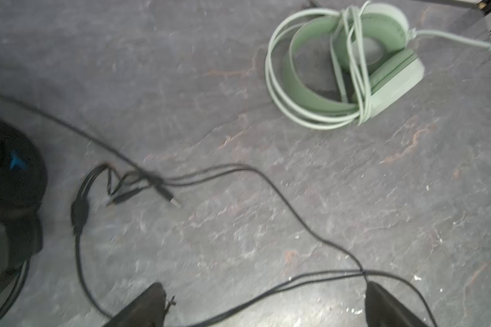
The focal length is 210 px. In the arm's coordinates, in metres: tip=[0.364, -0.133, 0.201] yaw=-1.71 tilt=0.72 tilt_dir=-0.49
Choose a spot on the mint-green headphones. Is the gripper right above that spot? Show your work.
Mint-green headphones: at (371, 34)
Where the gripper would land: (220, 243)
Offset right in the picture ≈ 0.197 m
Offset up in the picture ≈ 0.272 m
Picture right, in the arm's axes = (cos(yaw), sin(yaw)) = (cos(-1.71), sin(-1.71)) = (-0.139, -0.990)
Picture up, in the arm's axes = (-sin(yaw), cos(yaw)) = (0.990, -0.139)
Move = offset right · picture right + offset up · picture up = 0.197 · (-0.139, -0.990) + 0.272 · (0.990, -0.139) = (0.242, -0.233) m
New position = tip + move = (0.364, -0.133) + (0.242, -0.233) = (0.606, -0.366) m
Length of the move = √(0.242² + (-0.233)²) = 0.336 m
Lined up (within 0.02 m)? 0.336 ≥ 0.02, so no
